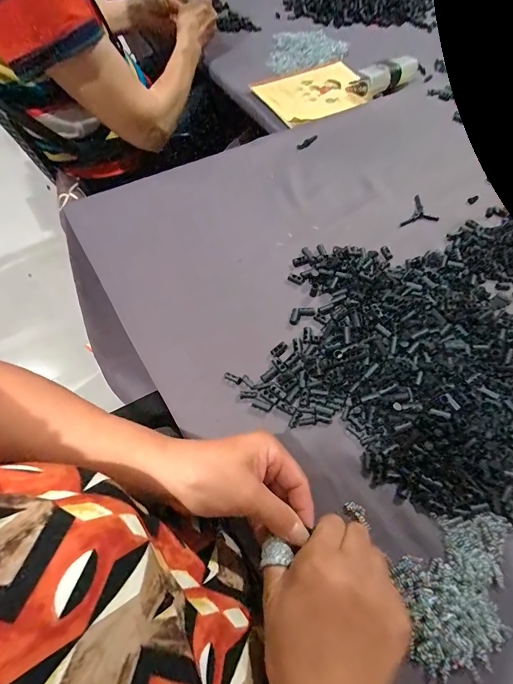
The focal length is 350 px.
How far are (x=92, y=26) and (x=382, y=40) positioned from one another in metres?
0.732

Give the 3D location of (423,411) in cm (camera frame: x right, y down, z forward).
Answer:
(16.1, 6.7, 33.5)

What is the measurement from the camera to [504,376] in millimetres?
368

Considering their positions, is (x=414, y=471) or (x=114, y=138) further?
(x=114, y=138)

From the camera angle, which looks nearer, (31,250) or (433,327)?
(433,327)

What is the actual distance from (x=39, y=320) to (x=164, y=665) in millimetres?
1285

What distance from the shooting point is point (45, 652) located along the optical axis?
0.473 feet

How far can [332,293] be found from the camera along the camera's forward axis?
16.56 inches

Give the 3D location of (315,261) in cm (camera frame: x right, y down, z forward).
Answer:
(7.4, -10.1, 43.7)

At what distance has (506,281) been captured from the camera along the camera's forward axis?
44.9 cm

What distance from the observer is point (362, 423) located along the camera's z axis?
1.127 feet

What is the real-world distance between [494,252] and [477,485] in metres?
0.304

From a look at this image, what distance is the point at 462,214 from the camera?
51.0 cm

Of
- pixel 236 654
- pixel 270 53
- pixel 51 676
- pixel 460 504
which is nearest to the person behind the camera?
pixel 51 676

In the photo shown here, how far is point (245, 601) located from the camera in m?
0.251

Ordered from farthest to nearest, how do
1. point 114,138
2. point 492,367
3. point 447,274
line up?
1. point 114,138
2. point 447,274
3. point 492,367

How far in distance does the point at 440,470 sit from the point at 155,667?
0.891ft

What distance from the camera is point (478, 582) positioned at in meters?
0.291

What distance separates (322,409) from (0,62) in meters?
0.606

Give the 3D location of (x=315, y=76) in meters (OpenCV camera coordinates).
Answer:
(0.116, -0.528, 0.692)

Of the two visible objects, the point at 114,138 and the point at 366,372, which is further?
the point at 114,138

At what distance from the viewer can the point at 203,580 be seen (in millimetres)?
234

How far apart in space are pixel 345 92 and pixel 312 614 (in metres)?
0.799
